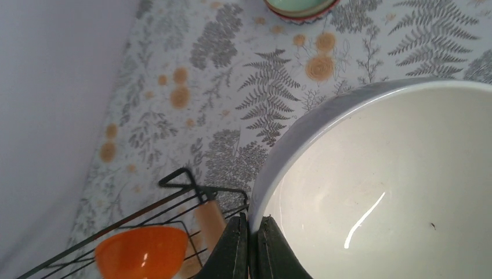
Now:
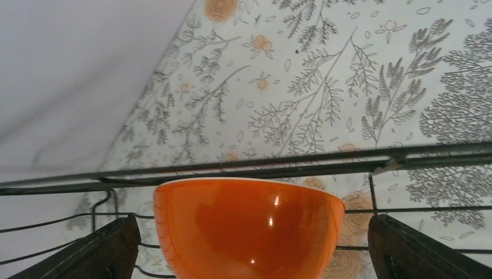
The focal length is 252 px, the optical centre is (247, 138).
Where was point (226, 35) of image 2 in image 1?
[114, 168]
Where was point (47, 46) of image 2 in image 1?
[11, 215]
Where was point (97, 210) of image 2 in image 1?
out of view
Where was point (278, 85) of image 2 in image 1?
[143, 187]
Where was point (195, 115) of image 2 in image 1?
[108, 217]
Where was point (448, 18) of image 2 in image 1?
[200, 137]
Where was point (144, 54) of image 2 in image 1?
[70, 193]
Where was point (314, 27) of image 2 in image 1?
[152, 154]
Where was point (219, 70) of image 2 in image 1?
[114, 188]
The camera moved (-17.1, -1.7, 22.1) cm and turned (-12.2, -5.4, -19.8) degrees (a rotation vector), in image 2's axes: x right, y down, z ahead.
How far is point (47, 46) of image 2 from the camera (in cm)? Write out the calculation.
Match in image 1: (11, 215)
Lens distortion: small
Without the rotation = (11, 215) rotated by (12.2, 5.4, 19.8) degrees = (51, 84)
Parallax in y = 84 - 46 = 38 px
Pixels from centre = 84 - 138 = -54 px
Depth = (focal length * move down - pixels from centre * move ahead) / parallax = (252 * (-1.7) - (-54) * 22.1) / 38 = (-428.4 - (-1193.4)) / 38 = 765 / 38 = 20.1 cm
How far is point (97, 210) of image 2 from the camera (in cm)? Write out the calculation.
Match in image 1: out of view, so can't triangulate
Depth by eye: about 30.8 cm
